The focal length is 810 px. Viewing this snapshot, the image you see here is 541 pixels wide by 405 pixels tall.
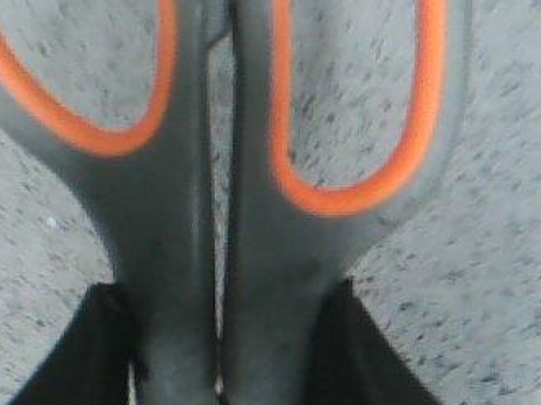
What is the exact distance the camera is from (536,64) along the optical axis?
216mm

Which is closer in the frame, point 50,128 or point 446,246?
point 50,128

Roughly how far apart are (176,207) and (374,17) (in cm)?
13.5

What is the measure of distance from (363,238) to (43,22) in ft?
0.55

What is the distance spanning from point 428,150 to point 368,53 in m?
0.12

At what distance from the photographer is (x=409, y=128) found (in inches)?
4.25

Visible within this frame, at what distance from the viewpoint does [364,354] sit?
9.7 cm

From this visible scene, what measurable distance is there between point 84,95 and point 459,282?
0.12 m

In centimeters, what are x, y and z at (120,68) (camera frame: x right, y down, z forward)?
(-4.5, -4.0, 23.9)

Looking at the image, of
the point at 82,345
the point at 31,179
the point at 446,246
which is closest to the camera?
the point at 82,345

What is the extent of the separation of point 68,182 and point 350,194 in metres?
0.04

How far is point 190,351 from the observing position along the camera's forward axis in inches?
4.39

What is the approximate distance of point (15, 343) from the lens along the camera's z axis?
0.26 meters

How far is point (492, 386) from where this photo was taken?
0.756 ft

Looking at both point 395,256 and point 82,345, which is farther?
point 395,256

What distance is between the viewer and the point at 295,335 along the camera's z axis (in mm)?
113

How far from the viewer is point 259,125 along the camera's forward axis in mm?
105

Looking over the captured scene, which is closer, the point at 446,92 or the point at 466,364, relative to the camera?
the point at 446,92

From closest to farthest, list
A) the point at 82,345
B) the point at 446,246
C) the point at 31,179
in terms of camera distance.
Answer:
the point at 82,345
the point at 446,246
the point at 31,179

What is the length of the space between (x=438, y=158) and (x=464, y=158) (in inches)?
4.73

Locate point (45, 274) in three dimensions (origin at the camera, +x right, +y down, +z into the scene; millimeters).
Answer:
(-70, 22, 252)

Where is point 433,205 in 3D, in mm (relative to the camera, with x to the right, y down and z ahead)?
(45, 1, 226)

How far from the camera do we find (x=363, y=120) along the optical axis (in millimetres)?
227
